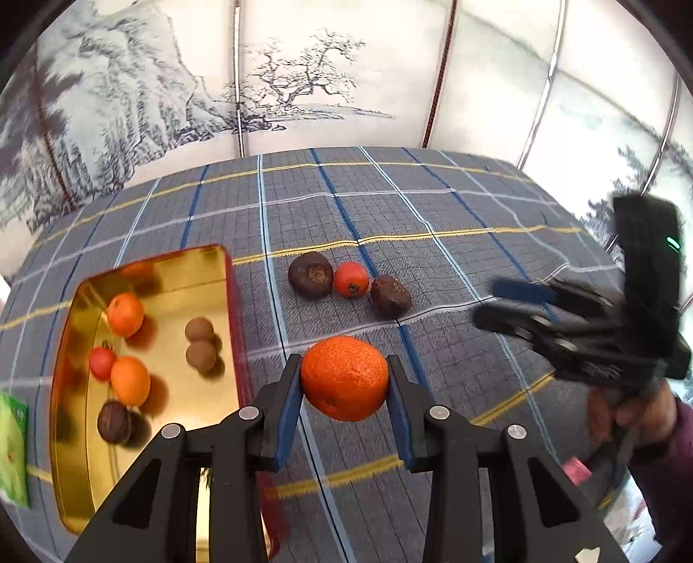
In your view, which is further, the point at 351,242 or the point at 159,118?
the point at 159,118

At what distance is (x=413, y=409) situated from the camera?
7.8 cm

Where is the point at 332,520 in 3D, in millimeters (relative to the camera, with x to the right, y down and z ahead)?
(-8, 149, 129)

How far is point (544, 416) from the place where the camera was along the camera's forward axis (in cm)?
17.9

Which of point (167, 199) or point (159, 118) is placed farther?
point (159, 118)

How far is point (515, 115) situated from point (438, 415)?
99.6cm

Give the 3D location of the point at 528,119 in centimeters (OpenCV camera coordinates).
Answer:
(65.6, -62.5, 62.8)

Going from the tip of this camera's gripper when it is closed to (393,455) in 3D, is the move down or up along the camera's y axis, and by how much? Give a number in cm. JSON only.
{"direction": "down", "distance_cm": 7.9}

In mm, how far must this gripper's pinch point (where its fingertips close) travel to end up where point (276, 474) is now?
100

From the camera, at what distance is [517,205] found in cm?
42.9

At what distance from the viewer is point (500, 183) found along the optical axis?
488 mm

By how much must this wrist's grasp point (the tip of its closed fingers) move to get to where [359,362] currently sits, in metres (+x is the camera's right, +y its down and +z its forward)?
(0.006, -0.009, -0.033)

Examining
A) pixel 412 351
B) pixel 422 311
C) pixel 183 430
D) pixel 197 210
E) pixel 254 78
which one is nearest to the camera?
pixel 183 430

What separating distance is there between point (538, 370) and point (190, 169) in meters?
0.616

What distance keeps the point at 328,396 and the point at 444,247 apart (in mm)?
269

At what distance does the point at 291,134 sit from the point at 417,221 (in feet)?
1.361

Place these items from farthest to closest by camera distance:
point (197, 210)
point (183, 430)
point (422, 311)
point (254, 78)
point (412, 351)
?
1. point (254, 78)
2. point (197, 210)
3. point (422, 311)
4. point (412, 351)
5. point (183, 430)

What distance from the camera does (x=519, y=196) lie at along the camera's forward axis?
461 mm

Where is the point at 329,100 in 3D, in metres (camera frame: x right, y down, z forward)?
(-0.035, -0.449, 0.499)

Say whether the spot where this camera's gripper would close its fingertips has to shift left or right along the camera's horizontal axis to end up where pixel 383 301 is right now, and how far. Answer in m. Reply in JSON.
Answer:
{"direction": "right", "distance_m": 0.032}

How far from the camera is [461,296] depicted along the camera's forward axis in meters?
0.261

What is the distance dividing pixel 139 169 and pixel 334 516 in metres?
0.716

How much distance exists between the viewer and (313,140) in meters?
0.568

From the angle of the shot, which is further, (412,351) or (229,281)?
(412,351)

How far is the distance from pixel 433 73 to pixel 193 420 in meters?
0.800

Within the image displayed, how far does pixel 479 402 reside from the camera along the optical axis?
0.624ft

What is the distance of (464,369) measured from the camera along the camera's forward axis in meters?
0.209
